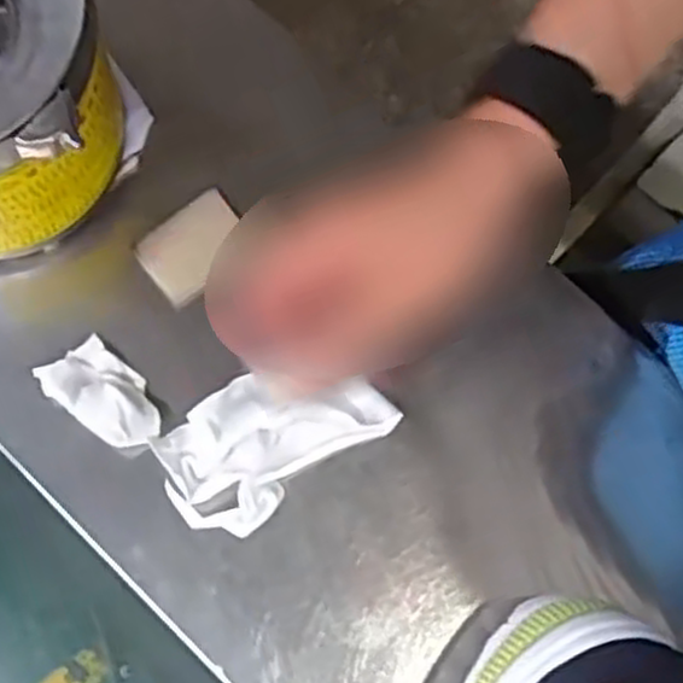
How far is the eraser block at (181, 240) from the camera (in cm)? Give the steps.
Endpoints: (152, 282), (237, 213)
True span ≈ 5.7 cm
Span in pixels = √((237 − 152)² + (282 − 213)²) = 109 px
Focal length ≈ 910 px
Distance from the camera = focal length × true span ÷ span in pixels = 910 × 5.7 ÷ 109 = 47.6 cm
